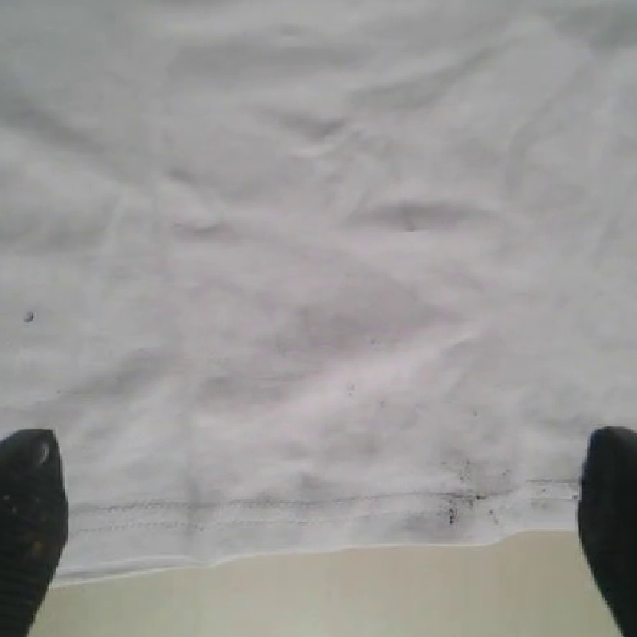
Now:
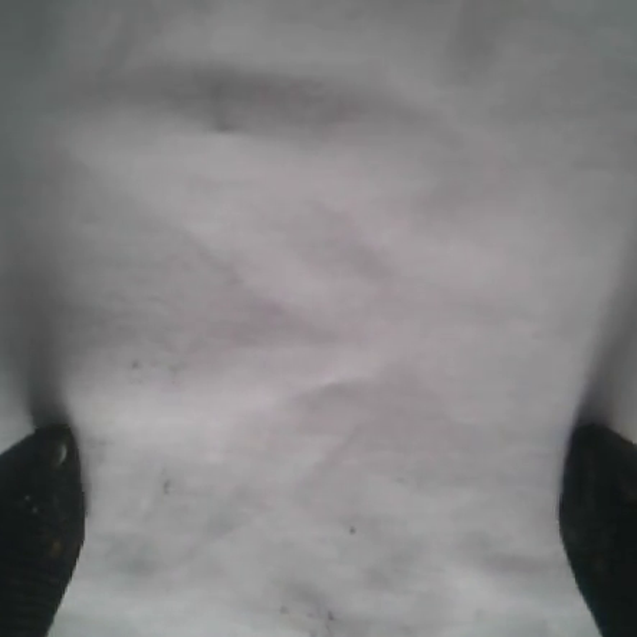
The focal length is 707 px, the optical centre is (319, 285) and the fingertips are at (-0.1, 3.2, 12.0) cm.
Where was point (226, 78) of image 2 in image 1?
[412, 207]
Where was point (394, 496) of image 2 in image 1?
[494, 393]
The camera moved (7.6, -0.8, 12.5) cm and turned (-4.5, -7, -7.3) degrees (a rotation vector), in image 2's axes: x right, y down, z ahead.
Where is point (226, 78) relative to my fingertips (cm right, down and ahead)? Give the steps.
Same point in image 1: (412, 207)
Lens distortion: small
Corrected for the turn = (412, 207) rotated by (4.5, 7, 7.3) degrees = (516, 166)
Parallax in x = 516 - 226 = 290 px
Pixels from centre = 516 - 319 = 197 px
Depth = (focal length * move right - pixels from centre * move ahead) / parallax = (707 * 7.6 - 197 * 12.5) / 290 = (5373.2 - 2462.5) / 290 = 2910.7 / 290 = 10.0 cm
Right of the camera = (x - centre x) * depth / focal length = (226 - 319) * 10.0 / 707 = -1.3 cm
Down from the camera = (y - centre y) * depth / focal length = (78 - 285) * 10.0 / 707 = -2.9 cm
From the fingertips = (right, down, depth) - fingertips = (-1.3, -2.9, 10.0) - (-0.1, 3.2, 12.0) = (-1.2, -6.1, -2.0) cm
Between the fingers? no
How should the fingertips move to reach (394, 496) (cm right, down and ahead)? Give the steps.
Same point in image 1: (494, 393)
Lens distortion: small
Corrected for the turn = (494, 393) rotated by (4.5, 7, 7.3) degrees = (574, 367)
Parallax in x = 574 - 394 = 180 px
Pixels from centre = 574 - 319 = 255 px
Depth = (focal length * move right - pixels from centre * move ahead) / parallax = (707 * 7.6 - 255 * 12.5) / 180 = (5373.2 - 3187.5) / 180 = 2185.7 / 180 = 12.1 cm
Right of the camera = (x - centre x) * depth / focal length = (394 - 319) * 12.1 / 707 = 1.3 cm
Down from the camera = (y - centre y) * depth / focal length = (496 - 285) * 12.1 / 707 = 3.6 cm
From the fingertips = (right, down, depth) - fingertips = (1.3, 3.6, 12.1) - (-0.1, 3.2, 12.0) = (1.4, 0.4, 0.1) cm
Between the fingers? yes
